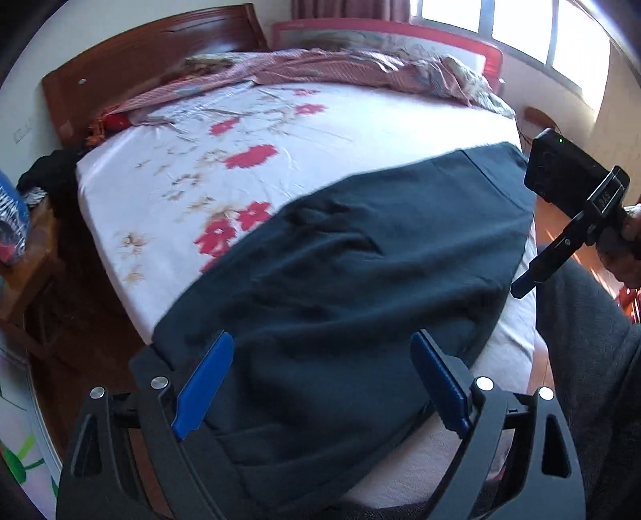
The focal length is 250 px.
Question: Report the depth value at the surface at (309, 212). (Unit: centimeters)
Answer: The camera is 28.2 centimetres from the surface at (309, 212).

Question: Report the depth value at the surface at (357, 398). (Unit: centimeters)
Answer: The camera is 15.9 centimetres from the surface at (357, 398).

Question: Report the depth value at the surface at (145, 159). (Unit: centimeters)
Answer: The camera is 48.6 centimetres from the surface at (145, 159).

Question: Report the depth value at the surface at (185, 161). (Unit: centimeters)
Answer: The camera is 44.5 centimetres from the surface at (185, 161).

